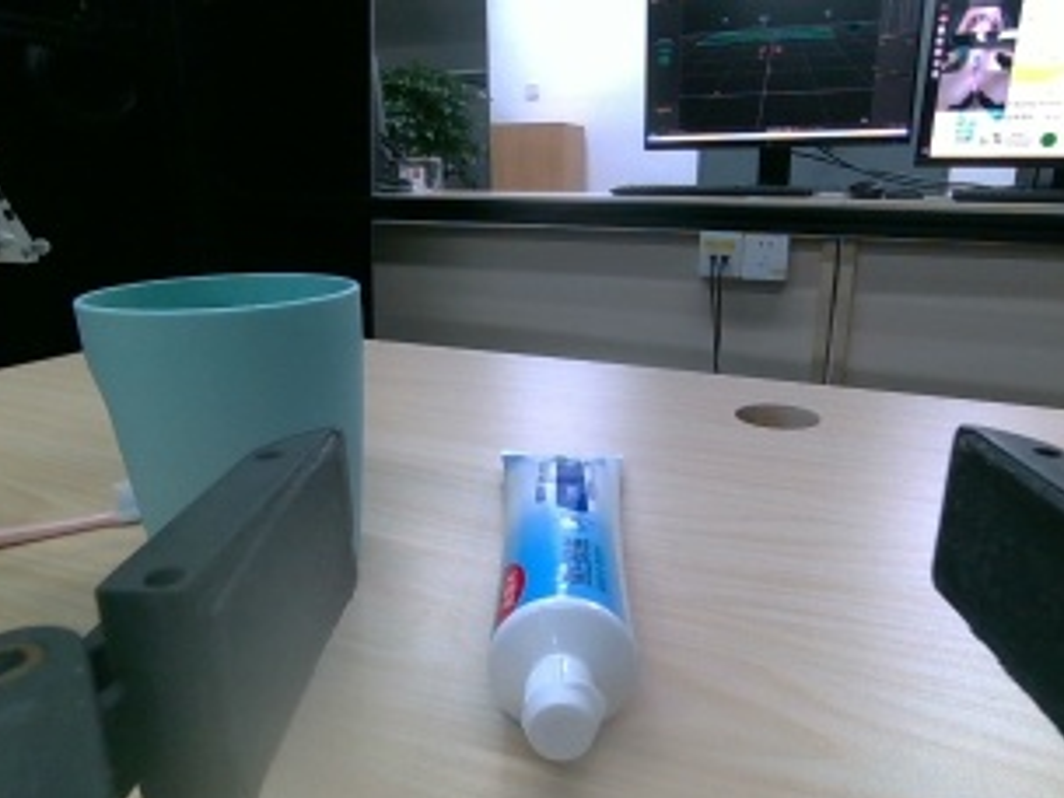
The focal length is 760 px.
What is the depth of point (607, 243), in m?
1.532
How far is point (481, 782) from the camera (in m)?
0.178
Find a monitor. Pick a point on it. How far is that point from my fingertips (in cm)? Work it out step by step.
Where the fingertips would meet: at (640, 463), depth ≈ 11.2 cm
Monitor: at (778, 75), depth ≈ 165.3 cm
Ahead = object depth − fingertip depth = 165.3 − 11.2 = 154.1 cm
Right of the fingertips ≈ 42.5 cm
Down from the fingertips ≈ -75.7 cm
Straight-line distance = √(ahead² + right² + down²) = √(154.1² + 42.5² + (-75.7)²) = 176.9 cm
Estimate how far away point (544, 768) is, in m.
0.183
